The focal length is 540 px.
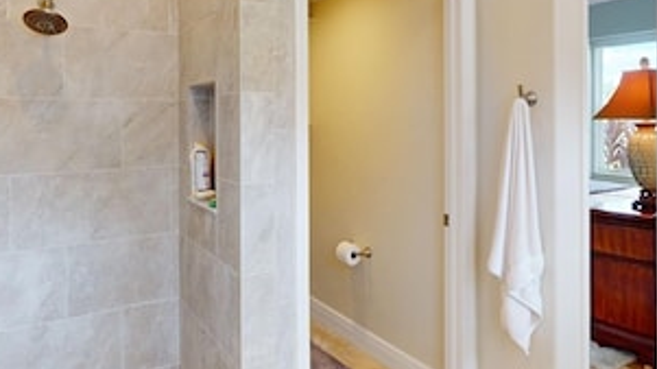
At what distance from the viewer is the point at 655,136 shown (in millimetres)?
2855

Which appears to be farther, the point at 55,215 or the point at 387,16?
the point at 387,16

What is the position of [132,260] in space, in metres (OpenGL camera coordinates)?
(-0.84, -0.31, -2.42)

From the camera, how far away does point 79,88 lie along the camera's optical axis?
2.22 m

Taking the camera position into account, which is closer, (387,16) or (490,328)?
(490,328)

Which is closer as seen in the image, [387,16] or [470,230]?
[470,230]

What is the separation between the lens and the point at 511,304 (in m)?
2.16

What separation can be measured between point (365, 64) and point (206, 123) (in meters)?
1.25

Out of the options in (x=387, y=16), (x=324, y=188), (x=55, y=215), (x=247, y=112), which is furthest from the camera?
(x=324, y=188)

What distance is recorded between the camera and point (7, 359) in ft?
7.42

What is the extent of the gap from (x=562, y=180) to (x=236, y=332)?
1.35 meters

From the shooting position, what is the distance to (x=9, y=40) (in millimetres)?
2085

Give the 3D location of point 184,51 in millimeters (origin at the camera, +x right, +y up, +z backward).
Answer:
(-618, 589, -2303)

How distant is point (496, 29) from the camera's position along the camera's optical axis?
2.21 meters

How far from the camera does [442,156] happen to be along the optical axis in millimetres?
2622

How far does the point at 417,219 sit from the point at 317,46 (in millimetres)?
1507

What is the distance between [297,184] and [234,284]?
1.33ft

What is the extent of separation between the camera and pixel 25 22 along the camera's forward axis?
2018 mm

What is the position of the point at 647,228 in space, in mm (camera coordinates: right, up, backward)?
(1753, -226, -2890)

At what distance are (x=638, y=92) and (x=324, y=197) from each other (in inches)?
82.3

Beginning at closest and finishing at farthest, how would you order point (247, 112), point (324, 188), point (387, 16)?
point (247, 112)
point (387, 16)
point (324, 188)

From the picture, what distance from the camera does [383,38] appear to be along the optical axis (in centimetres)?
297

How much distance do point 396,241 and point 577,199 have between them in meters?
1.13
